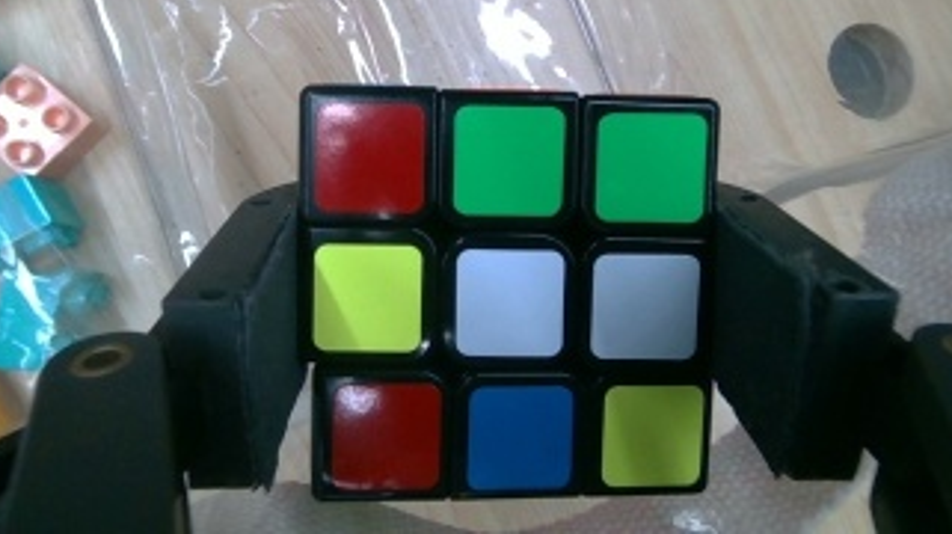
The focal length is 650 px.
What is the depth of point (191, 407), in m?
0.068
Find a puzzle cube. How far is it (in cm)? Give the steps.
Location: (508, 209)
Endpoints: (508, 93), (508, 496)
Apparent size = 496 - 93 = 403 px
True size: about 5.8 cm
Distance = focal length * true size / apparent size = 650 * 5.8 / 403 = 9.4 cm
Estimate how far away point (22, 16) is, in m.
0.245
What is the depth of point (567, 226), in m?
0.093
